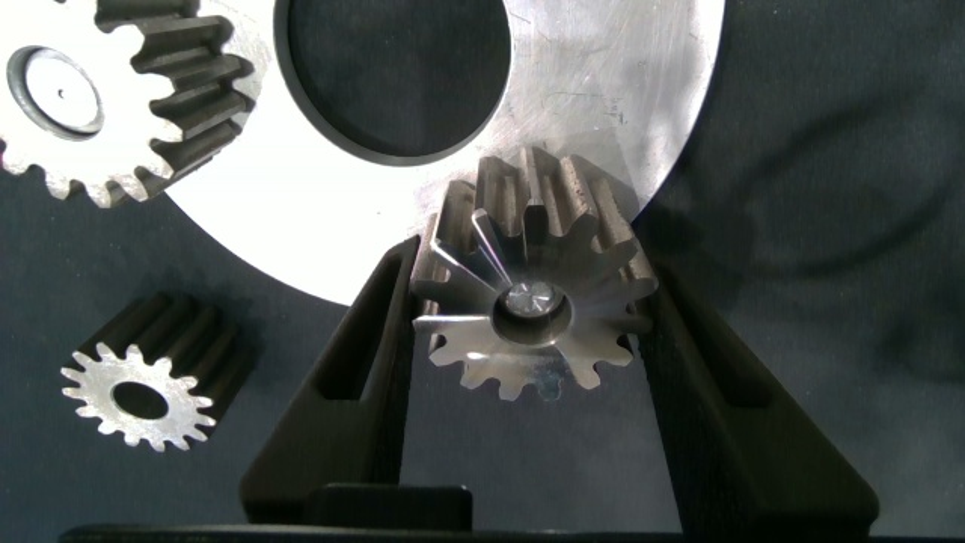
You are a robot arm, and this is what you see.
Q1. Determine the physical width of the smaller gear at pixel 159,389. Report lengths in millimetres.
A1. Something like 39 millimetres.

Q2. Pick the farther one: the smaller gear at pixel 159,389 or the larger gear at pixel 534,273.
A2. That would be the smaller gear.

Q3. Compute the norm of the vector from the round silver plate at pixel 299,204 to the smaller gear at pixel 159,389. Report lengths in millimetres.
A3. The distance is about 70 millimetres.

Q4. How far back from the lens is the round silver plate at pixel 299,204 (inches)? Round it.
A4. Its depth is about 5 inches.

